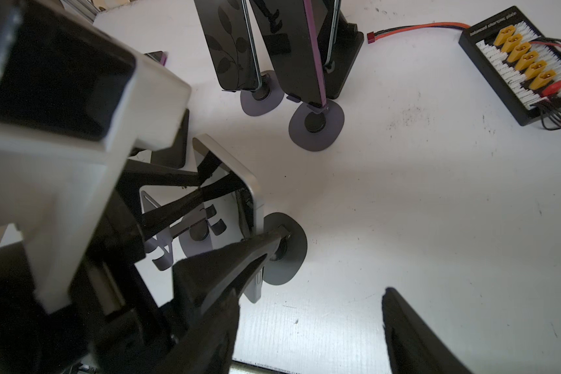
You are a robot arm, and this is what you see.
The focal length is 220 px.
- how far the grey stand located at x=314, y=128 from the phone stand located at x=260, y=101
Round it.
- 5 inches
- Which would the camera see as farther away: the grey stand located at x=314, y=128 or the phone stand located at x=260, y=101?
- The phone stand
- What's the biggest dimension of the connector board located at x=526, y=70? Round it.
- 5 inches
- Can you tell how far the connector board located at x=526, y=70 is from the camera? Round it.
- 10 inches
